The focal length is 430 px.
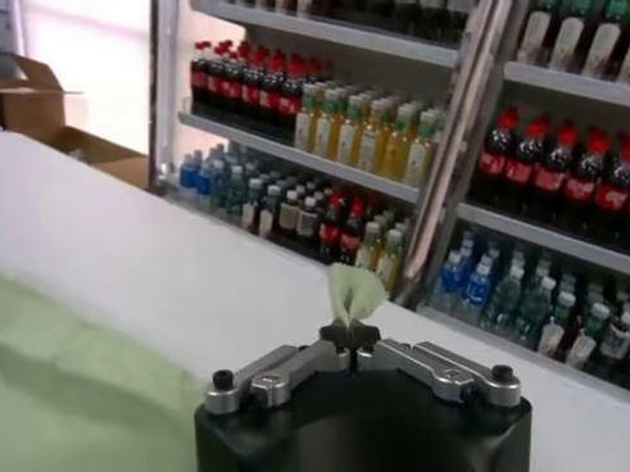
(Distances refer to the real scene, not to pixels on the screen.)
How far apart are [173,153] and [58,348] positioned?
2.190 m

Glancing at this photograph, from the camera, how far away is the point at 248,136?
4.455 ft

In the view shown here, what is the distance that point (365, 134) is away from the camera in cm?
119.4

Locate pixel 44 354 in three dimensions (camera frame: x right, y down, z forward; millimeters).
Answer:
(-217, 95, 350)

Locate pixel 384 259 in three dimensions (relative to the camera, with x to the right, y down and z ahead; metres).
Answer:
(0.208, 0.071, 1.264)

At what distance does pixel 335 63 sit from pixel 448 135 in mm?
672

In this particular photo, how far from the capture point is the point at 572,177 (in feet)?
3.218

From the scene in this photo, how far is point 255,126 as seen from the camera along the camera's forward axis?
1373 millimetres

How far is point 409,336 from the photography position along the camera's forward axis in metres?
0.441

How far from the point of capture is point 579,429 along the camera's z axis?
36.0 cm

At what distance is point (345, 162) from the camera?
124.9 centimetres

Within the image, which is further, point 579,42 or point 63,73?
point 63,73

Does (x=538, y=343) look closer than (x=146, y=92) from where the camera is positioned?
Yes

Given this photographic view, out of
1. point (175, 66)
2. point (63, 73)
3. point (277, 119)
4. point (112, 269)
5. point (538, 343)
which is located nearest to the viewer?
point (112, 269)

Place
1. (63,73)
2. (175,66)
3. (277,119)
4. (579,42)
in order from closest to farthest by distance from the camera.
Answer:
(579,42) < (277,119) < (175,66) < (63,73)

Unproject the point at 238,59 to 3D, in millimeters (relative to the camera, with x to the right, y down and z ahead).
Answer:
(-243, -561, 1372)

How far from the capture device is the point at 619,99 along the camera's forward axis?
35.25 inches

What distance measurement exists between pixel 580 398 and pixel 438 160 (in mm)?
707

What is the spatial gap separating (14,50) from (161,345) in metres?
3.196

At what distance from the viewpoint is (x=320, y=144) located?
127.1cm

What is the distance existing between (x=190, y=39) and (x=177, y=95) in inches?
11.60

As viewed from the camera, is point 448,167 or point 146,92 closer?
point 448,167

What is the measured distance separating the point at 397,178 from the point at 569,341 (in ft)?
2.078
